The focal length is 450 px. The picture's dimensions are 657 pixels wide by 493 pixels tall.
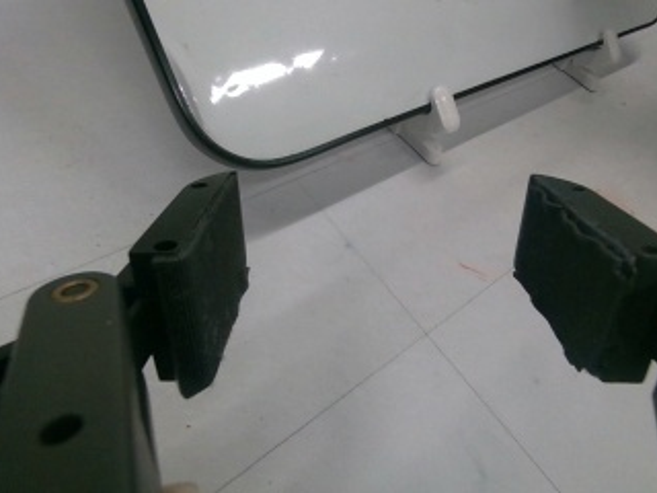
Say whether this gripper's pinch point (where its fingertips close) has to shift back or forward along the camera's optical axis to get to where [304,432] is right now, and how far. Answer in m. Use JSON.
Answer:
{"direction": "forward", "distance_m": 0.039}

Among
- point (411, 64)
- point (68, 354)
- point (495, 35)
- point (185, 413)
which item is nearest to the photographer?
point (68, 354)

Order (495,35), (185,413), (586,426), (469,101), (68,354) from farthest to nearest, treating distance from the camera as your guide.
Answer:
(469,101) → (495,35) → (586,426) → (185,413) → (68,354)

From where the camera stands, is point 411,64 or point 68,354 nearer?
point 68,354

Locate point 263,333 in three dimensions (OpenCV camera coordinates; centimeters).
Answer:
(-2.3, 3.2, 16.3)

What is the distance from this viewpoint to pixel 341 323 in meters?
0.171

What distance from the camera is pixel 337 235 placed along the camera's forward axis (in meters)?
0.195

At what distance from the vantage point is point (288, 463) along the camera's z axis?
0.140 metres

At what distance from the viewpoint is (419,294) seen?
0.185 meters

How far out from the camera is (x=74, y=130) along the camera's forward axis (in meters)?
0.202

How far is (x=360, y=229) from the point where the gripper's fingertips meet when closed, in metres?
0.092

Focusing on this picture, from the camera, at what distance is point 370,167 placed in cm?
22.3

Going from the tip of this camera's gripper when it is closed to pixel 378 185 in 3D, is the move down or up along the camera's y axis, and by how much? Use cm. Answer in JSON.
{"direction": "up", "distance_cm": 2.5}

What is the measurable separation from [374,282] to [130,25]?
19.9cm

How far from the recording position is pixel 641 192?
0.255 meters

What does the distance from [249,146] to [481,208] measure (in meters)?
0.121

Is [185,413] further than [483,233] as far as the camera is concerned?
No

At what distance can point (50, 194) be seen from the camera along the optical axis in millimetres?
181

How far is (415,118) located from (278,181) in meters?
0.078

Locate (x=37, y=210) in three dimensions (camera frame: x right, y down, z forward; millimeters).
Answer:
(-110, -14, 176)

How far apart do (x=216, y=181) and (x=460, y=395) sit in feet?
0.384

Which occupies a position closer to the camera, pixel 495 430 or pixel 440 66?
pixel 495 430

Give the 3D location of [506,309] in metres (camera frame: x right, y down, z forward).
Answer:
(0.077, 0.027, 0.188)

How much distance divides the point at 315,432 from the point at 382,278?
0.222 feet

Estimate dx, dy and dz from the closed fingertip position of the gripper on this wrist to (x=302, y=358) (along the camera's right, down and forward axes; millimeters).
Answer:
(-20, 45, 53)

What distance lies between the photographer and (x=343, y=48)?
183mm

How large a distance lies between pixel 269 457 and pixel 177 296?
8.3 centimetres
